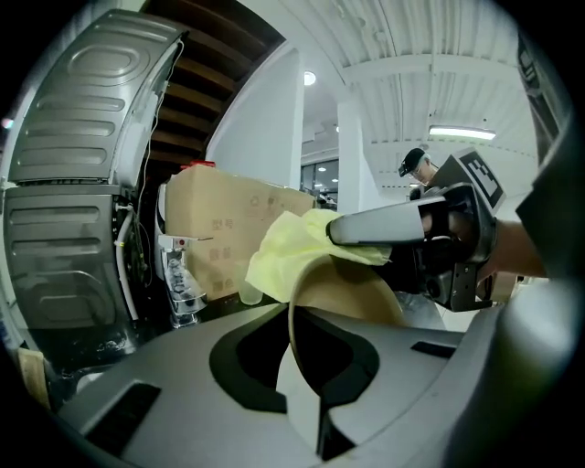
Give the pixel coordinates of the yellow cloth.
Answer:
(285, 248)

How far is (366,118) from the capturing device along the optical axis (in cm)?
174.7

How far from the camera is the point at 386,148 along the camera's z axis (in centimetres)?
242.7

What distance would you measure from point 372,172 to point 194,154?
442.4 centimetres

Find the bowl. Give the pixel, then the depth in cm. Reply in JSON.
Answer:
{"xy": [356, 293], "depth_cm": 13.7}

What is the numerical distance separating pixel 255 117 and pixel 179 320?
1.445 m

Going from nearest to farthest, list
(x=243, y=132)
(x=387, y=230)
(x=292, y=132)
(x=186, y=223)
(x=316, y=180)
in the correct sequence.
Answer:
(x=387, y=230), (x=186, y=223), (x=292, y=132), (x=243, y=132), (x=316, y=180)

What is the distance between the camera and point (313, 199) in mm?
638

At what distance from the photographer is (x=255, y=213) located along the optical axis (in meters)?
0.388

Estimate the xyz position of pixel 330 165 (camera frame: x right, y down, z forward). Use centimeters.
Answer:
(137.5, -246.6, 460.5)

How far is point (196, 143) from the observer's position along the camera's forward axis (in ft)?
4.263

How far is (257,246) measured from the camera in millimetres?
418

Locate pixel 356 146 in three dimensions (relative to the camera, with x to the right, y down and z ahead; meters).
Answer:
(0.697, -0.958, 1.288)

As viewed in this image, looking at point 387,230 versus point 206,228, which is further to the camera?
point 206,228

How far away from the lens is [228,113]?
47.12 inches

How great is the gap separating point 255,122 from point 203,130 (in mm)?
731

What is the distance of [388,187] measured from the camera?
15.142ft

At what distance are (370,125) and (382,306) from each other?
300.6cm

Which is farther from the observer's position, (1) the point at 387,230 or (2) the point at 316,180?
(2) the point at 316,180
